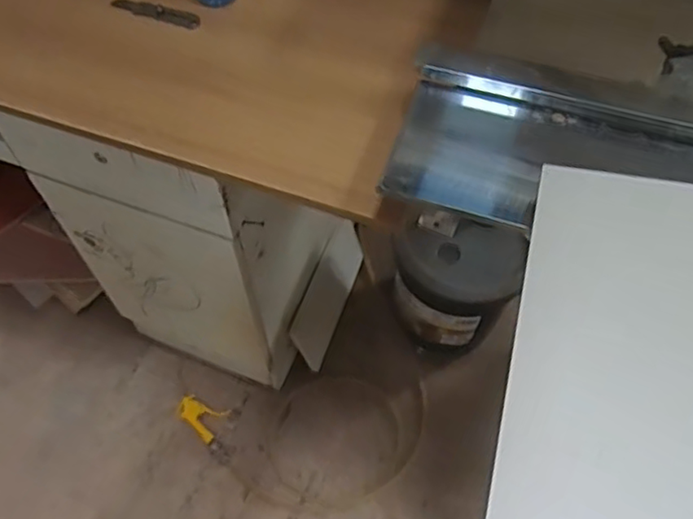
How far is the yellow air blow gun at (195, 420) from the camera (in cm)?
155.8
